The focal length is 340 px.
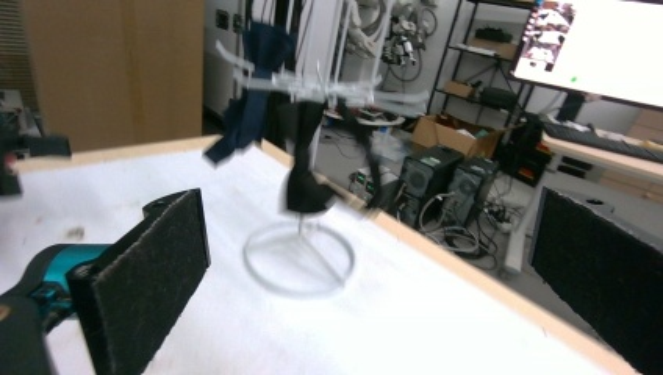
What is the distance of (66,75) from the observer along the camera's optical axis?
5.249ft

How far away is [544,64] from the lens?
1438 mm

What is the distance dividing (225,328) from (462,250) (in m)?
1.521

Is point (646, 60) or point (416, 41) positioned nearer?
point (646, 60)

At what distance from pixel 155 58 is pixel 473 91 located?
2469 millimetres

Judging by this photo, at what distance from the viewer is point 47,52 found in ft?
4.997

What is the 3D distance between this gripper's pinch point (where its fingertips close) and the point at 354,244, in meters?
0.357

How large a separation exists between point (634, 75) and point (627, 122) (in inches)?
37.22

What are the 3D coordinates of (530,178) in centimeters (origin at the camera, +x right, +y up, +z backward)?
(155.1, 5.8, -263.7)

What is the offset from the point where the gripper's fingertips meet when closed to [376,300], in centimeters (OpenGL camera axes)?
(4.0, -12.0, -26.3)

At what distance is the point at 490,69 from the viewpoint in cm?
308.4

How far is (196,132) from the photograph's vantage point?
2.165 m

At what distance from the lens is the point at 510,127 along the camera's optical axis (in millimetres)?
2566

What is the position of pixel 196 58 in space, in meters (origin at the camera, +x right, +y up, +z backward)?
(-0.787, 0.742, -1.962)

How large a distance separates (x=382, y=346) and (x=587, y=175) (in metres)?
2.495

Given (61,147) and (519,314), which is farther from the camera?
(519,314)

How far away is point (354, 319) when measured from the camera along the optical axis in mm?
347

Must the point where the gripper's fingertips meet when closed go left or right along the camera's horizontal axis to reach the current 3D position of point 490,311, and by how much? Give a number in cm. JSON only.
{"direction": "right", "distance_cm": 17.4}

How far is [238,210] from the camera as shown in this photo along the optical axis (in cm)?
48.7

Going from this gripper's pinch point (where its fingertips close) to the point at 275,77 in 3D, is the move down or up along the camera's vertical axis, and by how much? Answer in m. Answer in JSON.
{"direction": "up", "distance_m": 0.111}

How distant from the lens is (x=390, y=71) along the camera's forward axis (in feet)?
11.811

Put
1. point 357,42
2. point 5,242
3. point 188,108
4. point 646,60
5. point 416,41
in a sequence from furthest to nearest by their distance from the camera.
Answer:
point 416,41, point 357,42, point 188,108, point 646,60, point 5,242

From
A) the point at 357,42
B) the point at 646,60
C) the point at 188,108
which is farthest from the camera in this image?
the point at 357,42

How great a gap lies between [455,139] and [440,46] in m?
1.261

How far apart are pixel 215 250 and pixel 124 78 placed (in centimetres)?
177.0

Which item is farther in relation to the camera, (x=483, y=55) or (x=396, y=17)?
(x=396, y=17)

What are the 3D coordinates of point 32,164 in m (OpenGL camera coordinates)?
(-0.456, 0.033, -0.512)
